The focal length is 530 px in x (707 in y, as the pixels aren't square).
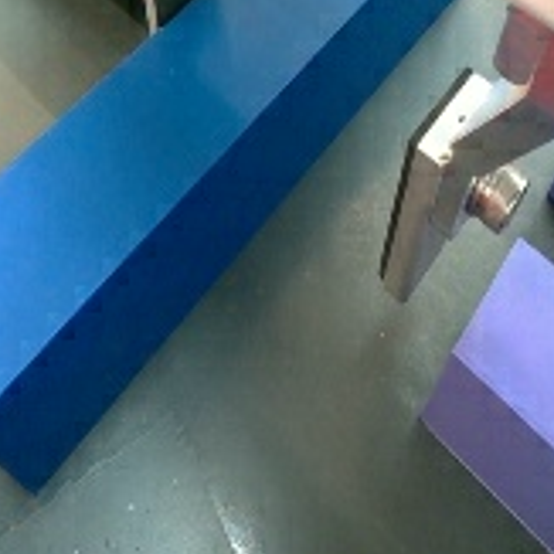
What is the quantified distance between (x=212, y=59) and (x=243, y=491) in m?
0.084

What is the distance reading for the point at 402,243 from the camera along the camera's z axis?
0.133 meters

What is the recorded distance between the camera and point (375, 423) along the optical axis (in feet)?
0.458

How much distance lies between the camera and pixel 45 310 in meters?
0.110

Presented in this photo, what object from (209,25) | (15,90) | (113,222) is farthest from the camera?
(15,90)

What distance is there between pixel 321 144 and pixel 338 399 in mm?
63

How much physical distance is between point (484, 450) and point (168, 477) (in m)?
0.076

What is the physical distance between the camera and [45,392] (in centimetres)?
11.4

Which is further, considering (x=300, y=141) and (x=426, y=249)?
(x=300, y=141)

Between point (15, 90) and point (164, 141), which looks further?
point (15, 90)

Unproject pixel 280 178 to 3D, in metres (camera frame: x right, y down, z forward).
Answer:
(0.001, -0.022, 0.157)

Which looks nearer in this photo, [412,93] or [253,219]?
[253,219]

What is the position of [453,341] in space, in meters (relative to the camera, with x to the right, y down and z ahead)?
(0.049, 0.013, 0.149)

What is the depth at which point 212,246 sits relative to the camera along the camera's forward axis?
142 millimetres

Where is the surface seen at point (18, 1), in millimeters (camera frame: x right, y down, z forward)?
(-102, -82, 203)

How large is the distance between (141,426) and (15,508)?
34 mm

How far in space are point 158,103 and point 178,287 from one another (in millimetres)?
36

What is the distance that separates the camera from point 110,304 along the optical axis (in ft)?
0.388

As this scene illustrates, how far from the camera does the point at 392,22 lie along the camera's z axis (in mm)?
170

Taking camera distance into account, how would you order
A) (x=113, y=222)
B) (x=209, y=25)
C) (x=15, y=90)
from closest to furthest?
(x=113, y=222) → (x=209, y=25) → (x=15, y=90)

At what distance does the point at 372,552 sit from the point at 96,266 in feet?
0.265

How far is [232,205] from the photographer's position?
141mm

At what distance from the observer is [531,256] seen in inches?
4.89
